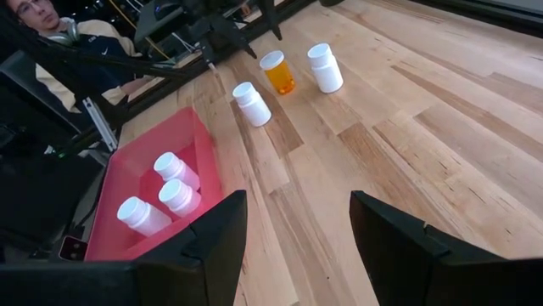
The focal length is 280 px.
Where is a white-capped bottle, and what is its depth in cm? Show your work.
Pixel: (180, 196)
Endpoints: (170, 209), (188, 186)
Span in the image = √((188 - 170)² + (209 - 186)²) = 29 px
Real span ≈ 3.6 cm
Depth = focal length × real span / span in the image = 280 × 3.6 / 29 = 34.8 cm
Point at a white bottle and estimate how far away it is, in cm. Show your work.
Pixel: (325, 67)
Endpoints: (317, 44), (333, 92)
Span in the image = √((333 - 317)² + (92 - 44)²) = 51 px
Real span ≈ 7.8 cm
Depth = focal length × real span / span in the image = 280 × 7.8 / 51 = 42.8 cm
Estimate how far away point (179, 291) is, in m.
0.049
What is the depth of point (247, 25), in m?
0.771
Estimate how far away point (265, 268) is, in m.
0.314
